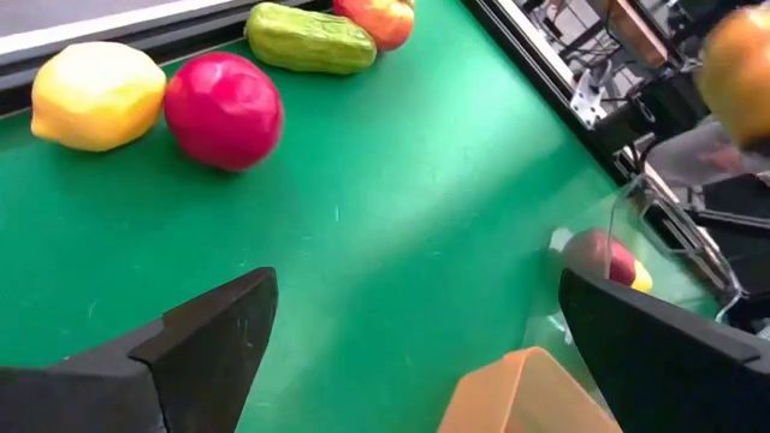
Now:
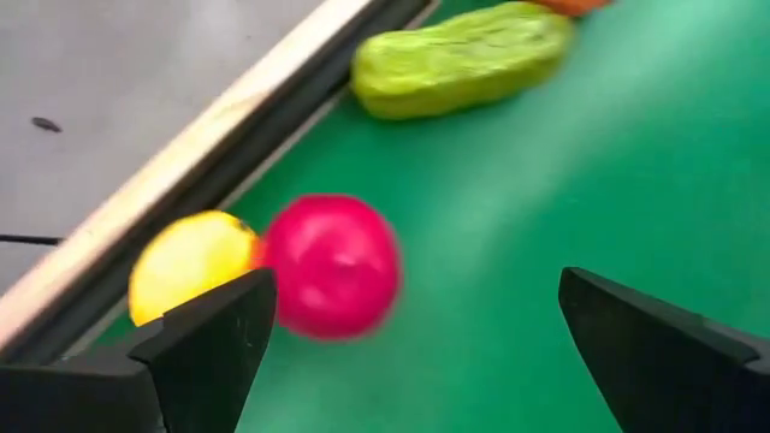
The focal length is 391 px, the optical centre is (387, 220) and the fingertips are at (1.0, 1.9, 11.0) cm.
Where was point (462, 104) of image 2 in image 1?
[314, 62]
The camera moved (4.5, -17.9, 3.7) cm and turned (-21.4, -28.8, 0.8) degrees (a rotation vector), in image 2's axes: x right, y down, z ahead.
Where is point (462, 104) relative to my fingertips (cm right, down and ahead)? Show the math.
Same point in image 1: (314, 62)
Lens distortion: small
With the camera's turn undone = (314, 62) rotated by (21.4, 28.8, -0.8) degrees = (522, -164)
Disparity in y = -164 - 104 = -268 px
Pixels from centre = -164 - 220 = -384 px
Depth = (focal length × move down - pixels from centre × move ahead) / disparity = (391 × (-17.9) - (-384) × 3.7) / (-268) = (-6998.9 - (-1420.8)) / (-268) = -5578.1 / (-268) = 20.8 cm
Right of the camera = (x - centre x) × depth / focal length = (462 - 387) × 20.8 / 391 = 4.0 cm
Down from the camera = (y - centre y) × depth / focal length = (104 - 220) × 20.8 / 391 = -6.2 cm
Offset = (right, down, depth) - fingertips = (4.0, -6.2, 20.8) - (1.0, 1.9, 11.0) = (3.0, -8.1, 9.8) cm
Between the fingers? no
